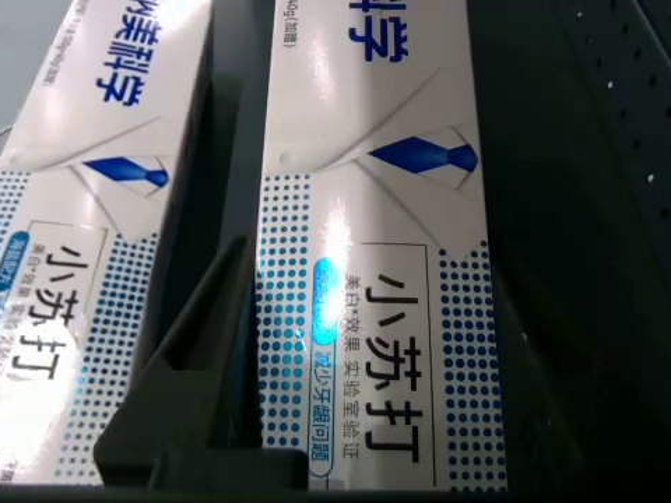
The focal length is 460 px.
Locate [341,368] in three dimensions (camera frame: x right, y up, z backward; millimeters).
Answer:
(1, -26, -102)

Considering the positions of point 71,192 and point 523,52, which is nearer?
point 71,192

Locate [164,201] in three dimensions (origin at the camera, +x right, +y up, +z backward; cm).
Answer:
(-5.7, 1.7, -15.2)

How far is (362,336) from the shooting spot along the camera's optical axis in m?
0.10

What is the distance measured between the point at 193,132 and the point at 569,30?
0.31m

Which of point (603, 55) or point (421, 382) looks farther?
point (603, 55)

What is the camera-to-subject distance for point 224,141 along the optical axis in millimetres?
232

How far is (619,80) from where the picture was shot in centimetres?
30.3

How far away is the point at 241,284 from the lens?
0.339 feet

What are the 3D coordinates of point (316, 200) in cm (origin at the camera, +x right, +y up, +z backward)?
(-0.5, 1.3, -11.5)

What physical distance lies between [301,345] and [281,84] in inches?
2.84

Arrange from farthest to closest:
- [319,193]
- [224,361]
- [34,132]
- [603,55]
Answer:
[603,55], [34,132], [319,193], [224,361]

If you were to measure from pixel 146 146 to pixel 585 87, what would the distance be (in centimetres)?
30.8

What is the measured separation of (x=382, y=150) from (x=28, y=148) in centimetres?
11.7

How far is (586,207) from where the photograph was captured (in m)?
0.28

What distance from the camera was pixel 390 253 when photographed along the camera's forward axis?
0.359ft

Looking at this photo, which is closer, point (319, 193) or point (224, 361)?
point (224, 361)

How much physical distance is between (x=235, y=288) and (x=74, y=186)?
80mm

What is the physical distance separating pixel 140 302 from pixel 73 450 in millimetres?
41

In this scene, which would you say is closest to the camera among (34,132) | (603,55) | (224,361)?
(224,361)

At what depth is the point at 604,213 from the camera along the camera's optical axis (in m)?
0.27

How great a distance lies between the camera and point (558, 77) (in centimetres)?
33.3

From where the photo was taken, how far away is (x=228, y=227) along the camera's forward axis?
20.6 centimetres
